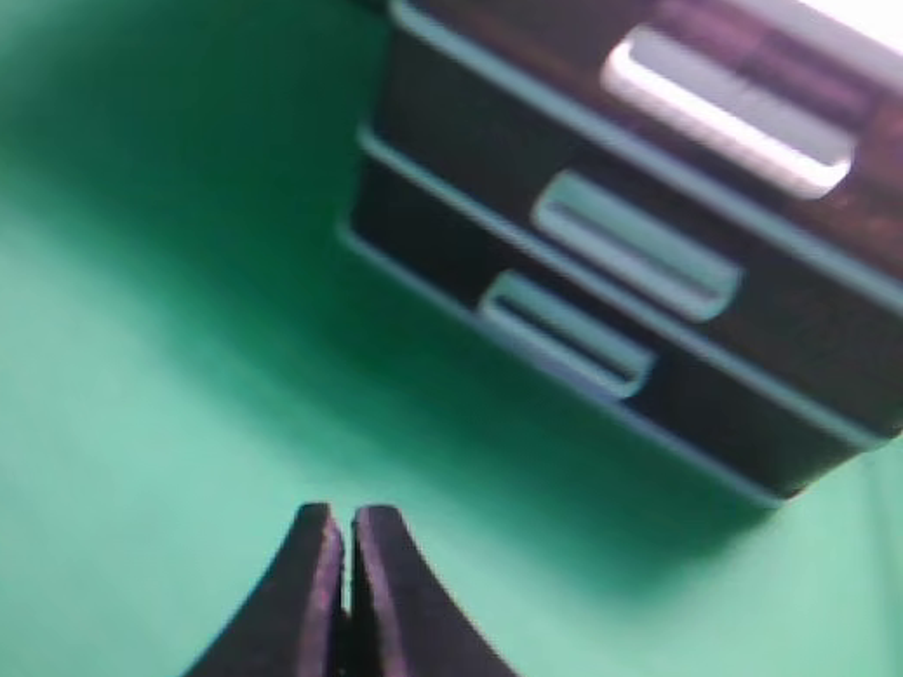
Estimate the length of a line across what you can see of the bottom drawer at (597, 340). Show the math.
Real size: about 30.9 cm
Endpoints: (360, 198), (819, 474)
Size in the image = sqrt((819 - 360)^2 + (474 - 198)^2) = 536 px
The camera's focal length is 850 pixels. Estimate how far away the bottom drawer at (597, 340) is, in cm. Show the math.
Depth = focal length * real size / size in the image = 850 * 30.9 / 536 = 49.0 cm
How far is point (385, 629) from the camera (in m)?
0.085
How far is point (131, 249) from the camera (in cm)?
55.8
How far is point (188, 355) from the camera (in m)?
0.521
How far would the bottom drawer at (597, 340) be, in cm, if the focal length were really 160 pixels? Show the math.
Depth = focal length * real size / size in the image = 160 * 30.9 / 536 = 9.2 cm
